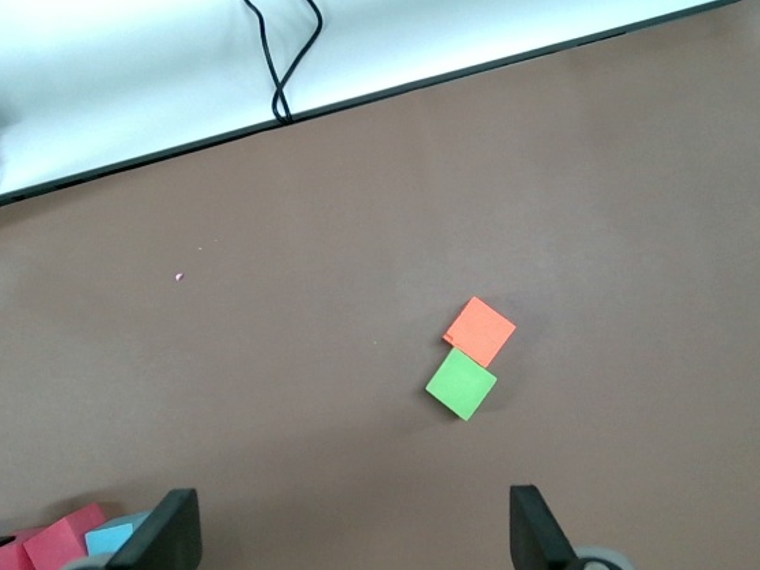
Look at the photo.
depth reading for the orange block seen at [479, 330]: 59.4 centimetres
true distance the orange block seen at [479, 330] to the light blue block seen at [107, 539]: 47.7 centimetres
the orange block seen at [479, 330] span across: 5.8 centimetres
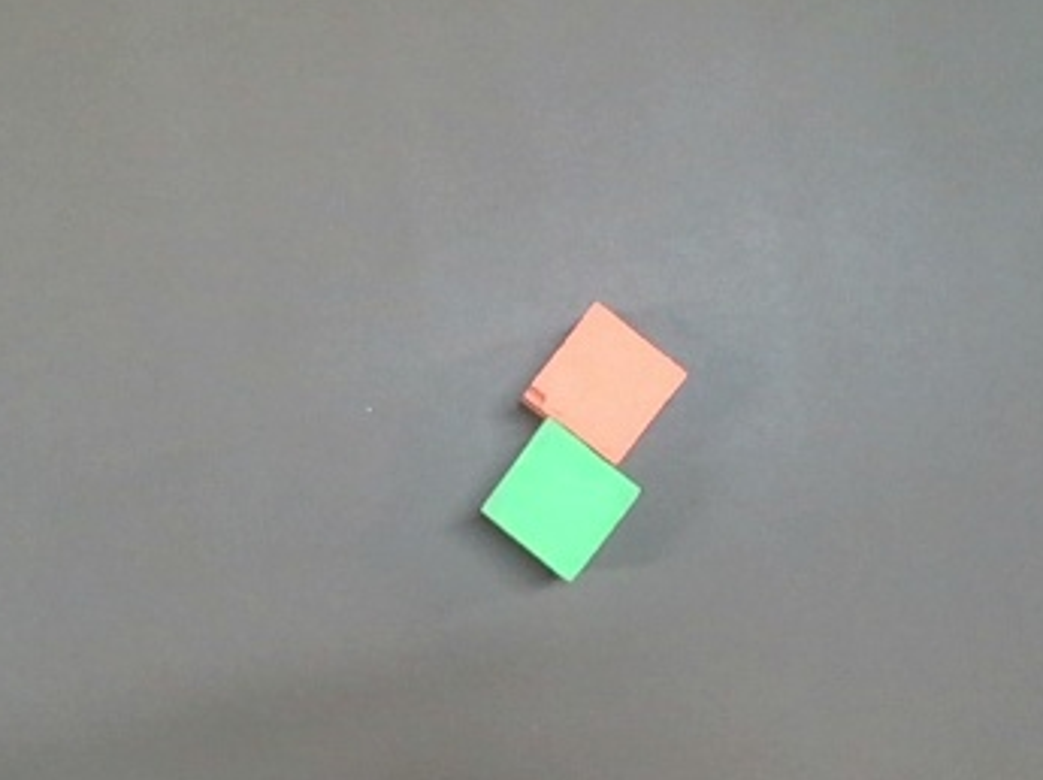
depth reading for the orange block: 58.2 centimetres
